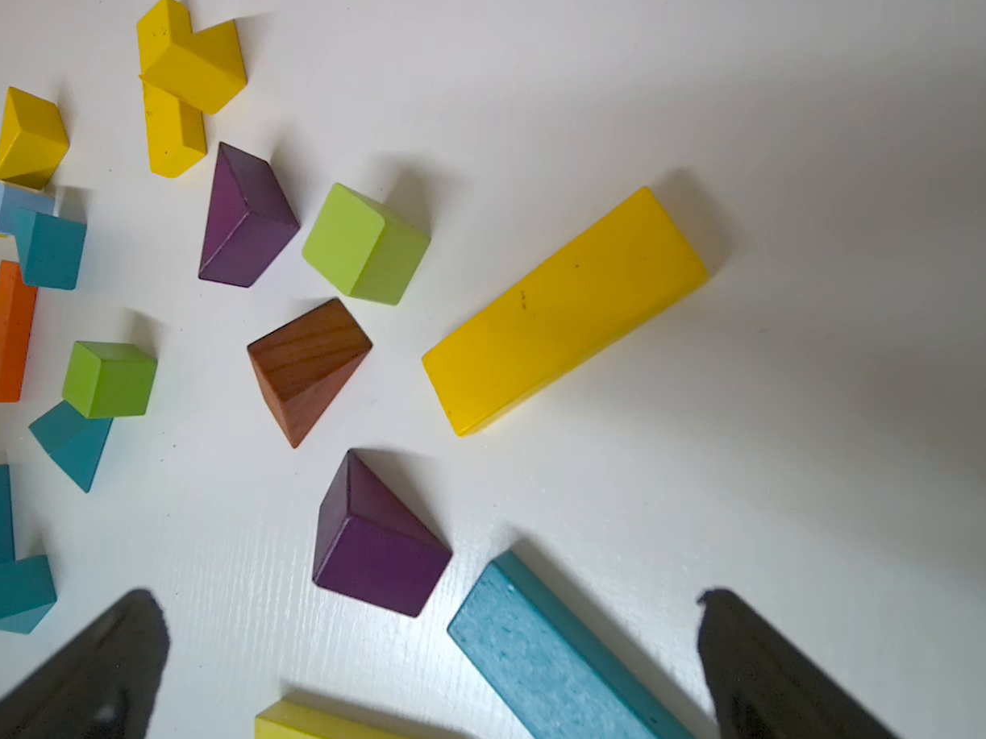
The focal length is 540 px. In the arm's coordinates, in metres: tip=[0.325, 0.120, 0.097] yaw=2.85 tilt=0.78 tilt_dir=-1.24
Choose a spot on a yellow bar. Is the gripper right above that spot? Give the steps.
Yellow bar: at (627, 267)
Going straight down, the gripper lands at: (568, 525)
Gap right in the picture ≈ 0.024 m
Gap up in the picture ≈ 0.072 m
Picture right, in the arm's axes = (cos(yaw), sin(yaw)) = (cos(2.85), sin(2.85)) = (-0.958, 0.287)
Picture up, in the arm's axes = (-sin(yaw), cos(yaw)) = (-0.287, -0.958)
Move = gap right · picture right + gap up · picture up = 0.024 · (-0.958, 0.287) + 0.072 · (-0.287, -0.958) = (-0.044, -0.062) m
New position = tip + move = (0.325, 0.120) + (-0.044, -0.062) = (0.281, 0.058) m
Distance to move = √((-0.044)² + (-0.062)²) = 0.076 m
Lined up (within 0.02 m)? 0.076 ≥ 0.02, so no
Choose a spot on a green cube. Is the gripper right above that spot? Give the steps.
Green cube: at (364, 247)
Going straight down, the gripper lands at: (568, 525)
Gap right in the picture ≈ -0.059 m
Gap up in the picture ≈ 0.086 m
Picture right, in the arm's axes = (cos(yaw), sin(yaw)) = (cos(2.85), sin(2.85)) = (-0.958, 0.287)
Picture up, in the arm's axes = (-sin(yaw), cos(yaw)) = (-0.287, -0.958)
Move = gap right · picture right + gap up · picture up = -0.059 · (-0.958, 0.287) + 0.086 · (-0.287, -0.958) = (0.032, -0.099) m
New position = tip + move = (0.325, 0.120) + (0.032, -0.099) = (0.357, 0.021) m
Distance to move = √(0.032² + (-0.099)²) = 0.104 m
Lined up (within 0.02 m)? 0.104 ≥ 0.02, so no
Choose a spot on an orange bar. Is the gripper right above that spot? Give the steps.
Orange bar: at (3, 381)
Going straight down, the gripper lands at: (568, 525)
Gap right in the picture ≈ -0.371 m
Gap up in the picture ≈ 0.047 m
Picture right, in the arm's axes = (cos(yaw), sin(yaw)) = (cos(2.85), sin(2.85)) = (-0.958, 0.287)
Picture up, in the arm's axes = (-sin(yaw), cos(yaw)) = (-0.287, -0.958)
Move = gap right · picture right + gap up · picture up = -0.371 · (-0.958, 0.287) + 0.047 · (-0.287, -0.958) = (0.342, -0.152) m
New position = tip + move = (0.325, 0.120) + (0.342, -0.152) = (0.667, -0.032) m
Distance to move = √(0.342² + (-0.152)²) = 0.374 m
Lined up (within 0.02 m)? 0.374 ≥ 0.02, so no
